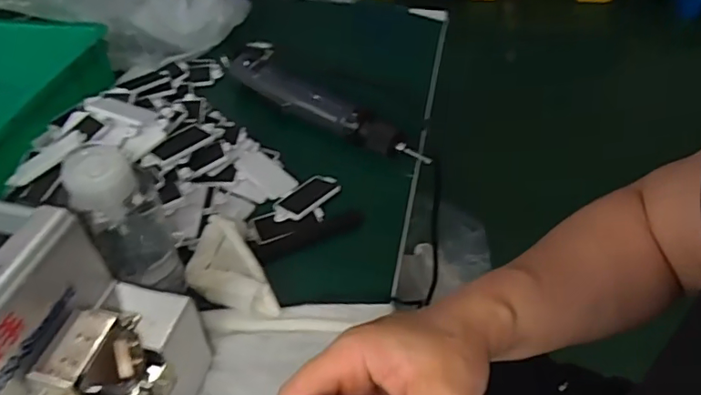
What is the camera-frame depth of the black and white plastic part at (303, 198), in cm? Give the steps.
Edges: (274, 220), (334, 178)
True size across the view: about 6.9 cm
Size in pixels = sqrt((334 - 274)^2 + (220 - 178)^2) = 73 px
Focal length: about 540 px
Distance = focal length * true size / size in pixels = 540 * 6.9 / 73 = 51.0 cm
